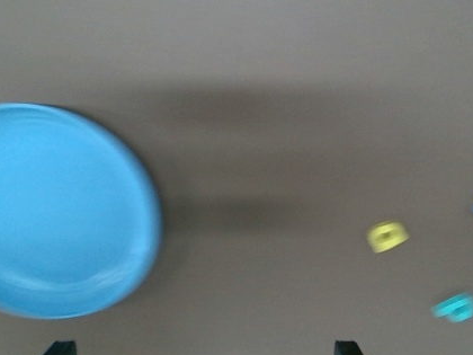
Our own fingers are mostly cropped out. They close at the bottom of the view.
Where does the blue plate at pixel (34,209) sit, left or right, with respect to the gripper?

Left.

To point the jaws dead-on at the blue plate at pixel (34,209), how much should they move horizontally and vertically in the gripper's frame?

0.166 m left, then 0.022 m up.

